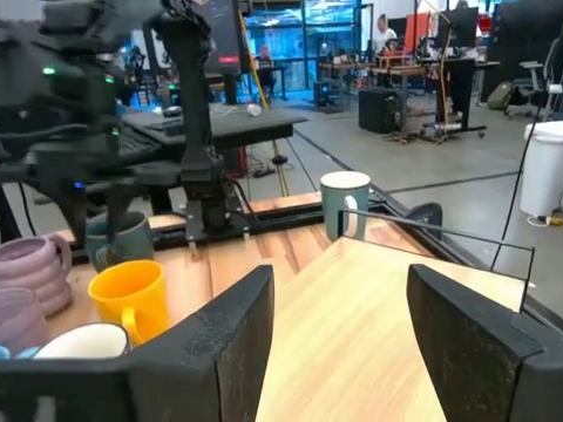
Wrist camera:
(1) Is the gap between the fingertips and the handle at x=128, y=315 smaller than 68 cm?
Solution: Yep.
